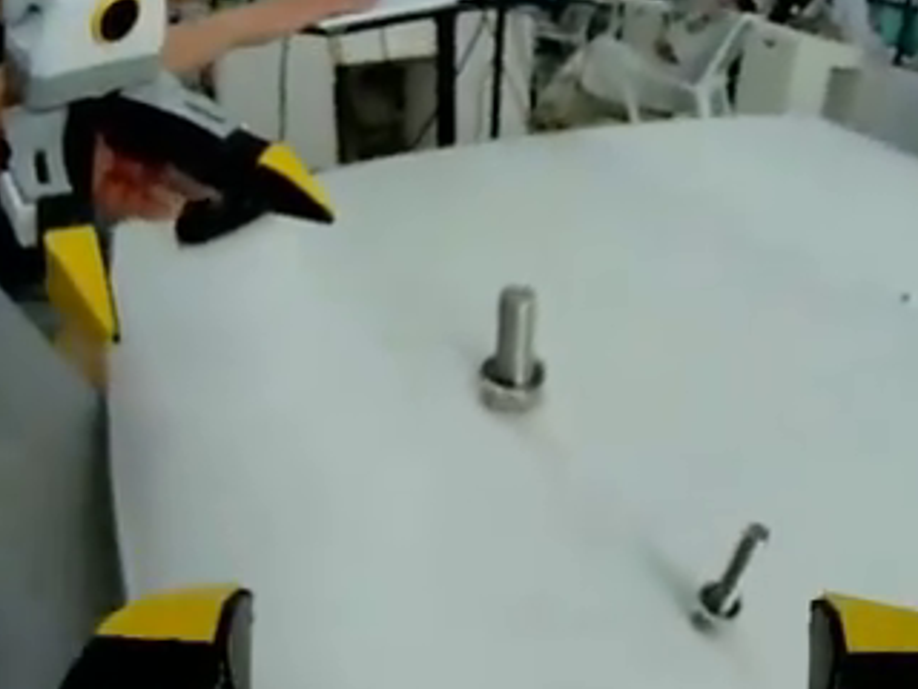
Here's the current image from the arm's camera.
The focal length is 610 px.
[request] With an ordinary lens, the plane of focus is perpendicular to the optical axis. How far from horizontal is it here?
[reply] 54°
